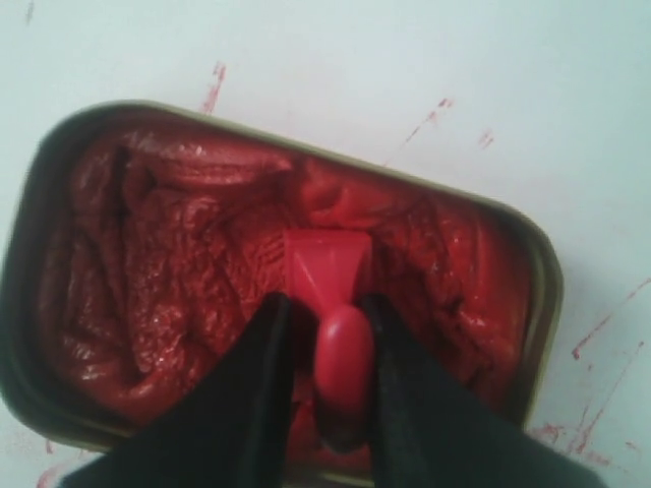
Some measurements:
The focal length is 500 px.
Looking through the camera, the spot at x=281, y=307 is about 10.3 centimeters away.
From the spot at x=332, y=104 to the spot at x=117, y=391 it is 7.8 centimeters.
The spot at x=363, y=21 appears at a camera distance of 11.3 centimeters.
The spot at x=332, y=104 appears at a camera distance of 11.4 centimeters.
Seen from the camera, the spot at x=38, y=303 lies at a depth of 10.4 centimeters.
